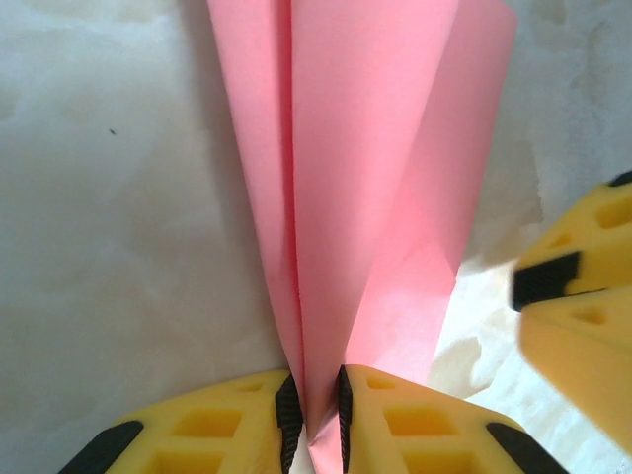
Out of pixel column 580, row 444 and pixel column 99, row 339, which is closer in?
Pixel column 99, row 339.

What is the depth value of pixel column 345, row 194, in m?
Roughly 0.078m.

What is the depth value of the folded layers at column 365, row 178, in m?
Roughly 0.079m.

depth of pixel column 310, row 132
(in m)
Roughly 0.072m.

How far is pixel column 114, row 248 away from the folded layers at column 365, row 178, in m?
Roughly 0.049m.

